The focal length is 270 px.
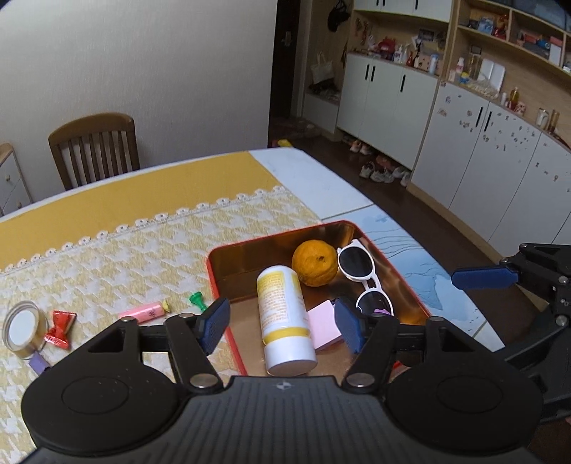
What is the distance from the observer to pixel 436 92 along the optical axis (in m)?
1.47

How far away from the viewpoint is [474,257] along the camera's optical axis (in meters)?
1.48

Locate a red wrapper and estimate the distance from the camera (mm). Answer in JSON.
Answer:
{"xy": [61, 327], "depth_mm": 215}

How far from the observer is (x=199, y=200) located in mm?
435

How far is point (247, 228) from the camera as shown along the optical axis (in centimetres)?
39.5

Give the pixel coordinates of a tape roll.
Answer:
(23,328)

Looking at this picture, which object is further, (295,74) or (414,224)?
(295,74)

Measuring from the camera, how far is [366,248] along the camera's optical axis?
1.012 ft

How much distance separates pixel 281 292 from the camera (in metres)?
0.25

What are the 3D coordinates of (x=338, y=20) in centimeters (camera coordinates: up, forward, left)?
(239.8, 217.7, -61.1)

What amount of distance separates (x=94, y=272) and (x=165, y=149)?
981 millimetres

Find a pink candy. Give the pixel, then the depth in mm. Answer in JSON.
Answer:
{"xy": [145, 312], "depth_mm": 257}

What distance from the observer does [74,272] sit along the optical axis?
0.29 metres

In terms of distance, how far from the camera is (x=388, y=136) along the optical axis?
2.02 m

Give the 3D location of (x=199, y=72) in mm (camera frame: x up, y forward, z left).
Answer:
(722, 969, 365)

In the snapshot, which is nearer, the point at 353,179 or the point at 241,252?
the point at 241,252

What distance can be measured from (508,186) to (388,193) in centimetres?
95.4

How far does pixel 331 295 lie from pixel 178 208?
0.28 m

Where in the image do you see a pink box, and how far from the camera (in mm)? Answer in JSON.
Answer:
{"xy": [325, 323], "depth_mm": 256}

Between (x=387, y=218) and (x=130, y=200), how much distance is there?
1.518 feet

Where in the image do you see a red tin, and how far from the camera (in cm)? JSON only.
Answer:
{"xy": [221, 257], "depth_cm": 28.1}

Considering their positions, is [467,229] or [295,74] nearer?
[467,229]
